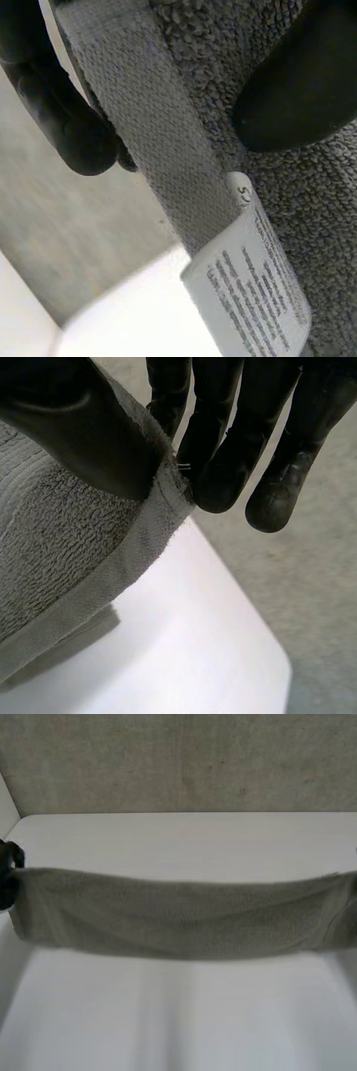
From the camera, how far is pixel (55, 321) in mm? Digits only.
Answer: 663
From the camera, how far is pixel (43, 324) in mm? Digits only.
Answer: 622
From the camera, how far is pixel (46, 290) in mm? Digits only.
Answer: 668
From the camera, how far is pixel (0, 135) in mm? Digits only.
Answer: 637
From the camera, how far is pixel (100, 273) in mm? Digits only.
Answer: 681
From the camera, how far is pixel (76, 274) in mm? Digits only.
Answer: 675
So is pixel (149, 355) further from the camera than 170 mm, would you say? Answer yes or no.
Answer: yes
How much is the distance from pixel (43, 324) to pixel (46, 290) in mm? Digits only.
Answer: 62
